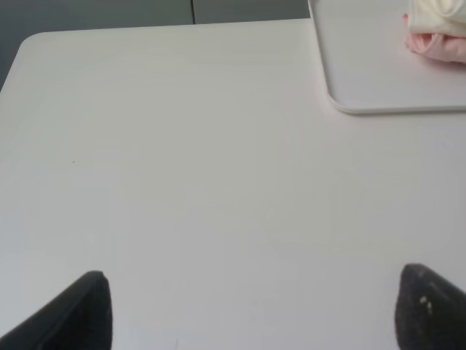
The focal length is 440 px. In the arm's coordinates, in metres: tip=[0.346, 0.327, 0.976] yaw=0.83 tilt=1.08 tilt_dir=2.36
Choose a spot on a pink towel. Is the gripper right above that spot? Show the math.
Pink towel: pixel (437, 47)
Spot straight below the gripper: below the picture
Offset right in the picture ≈ 0.225 m
Offset up in the picture ≈ 0.350 m
Picture right, in the arm's axes = (cos(yaw), sin(yaw)) = (cos(0.83), sin(0.83)) = (0.675, 0.738)
Picture up, in the arm's axes = (-sin(yaw), cos(yaw)) = (-0.738, 0.675)
Move = offset right × picture right + offset up × picture up = 0.225 × (0.675, 0.738) + 0.350 × (-0.738, 0.675) = (-0.106, 0.402) m
New position = tip + move = (0.346, 0.327) + (-0.106, 0.402) = (0.240, 0.729) m
Length of the move = √((-0.106)² + 0.402²) = 0.416 m
Lined up (within 0.02 m)? 0.416 ≥ 0.02, so no
